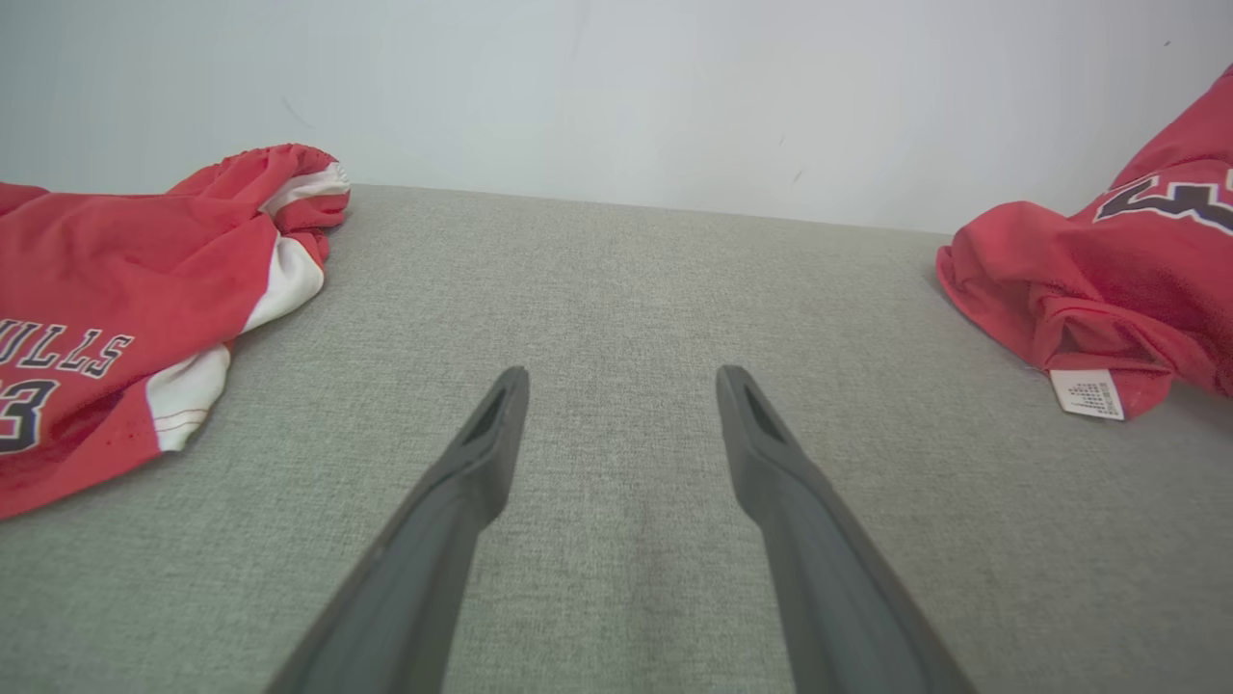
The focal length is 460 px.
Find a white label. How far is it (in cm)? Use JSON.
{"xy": [1085, 388], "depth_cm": 23.0}
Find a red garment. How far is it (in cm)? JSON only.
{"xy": [1098, 287], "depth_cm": 22.7}
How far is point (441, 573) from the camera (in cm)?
6.8
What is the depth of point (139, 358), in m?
0.175
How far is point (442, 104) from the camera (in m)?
0.500
